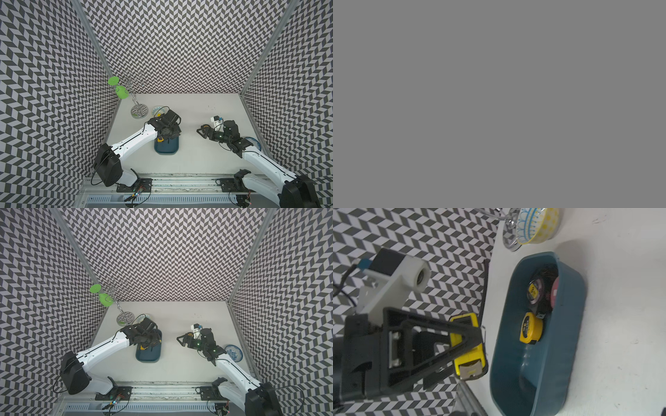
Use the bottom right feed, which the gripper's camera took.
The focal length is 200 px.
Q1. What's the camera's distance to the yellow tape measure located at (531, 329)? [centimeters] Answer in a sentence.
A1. The yellow tape measure located at (531, 329) lies at roughly 34.6 cm from the camera.

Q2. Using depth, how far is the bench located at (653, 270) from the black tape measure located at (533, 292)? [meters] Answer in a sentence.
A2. Between the bench located at (653, 270) and the black tape measure located at (533, 292), the distance is 0.187 m.

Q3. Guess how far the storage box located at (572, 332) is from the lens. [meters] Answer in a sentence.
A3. The depth of the storage box located at (572, 332) is 0.265 m.

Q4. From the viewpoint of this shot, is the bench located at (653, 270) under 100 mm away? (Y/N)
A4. N

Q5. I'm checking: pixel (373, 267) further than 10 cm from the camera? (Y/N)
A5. Y

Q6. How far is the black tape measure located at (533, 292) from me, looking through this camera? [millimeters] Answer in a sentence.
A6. Looking through the camera, the black tape measure located at (533, 292) is about 341 mm away.

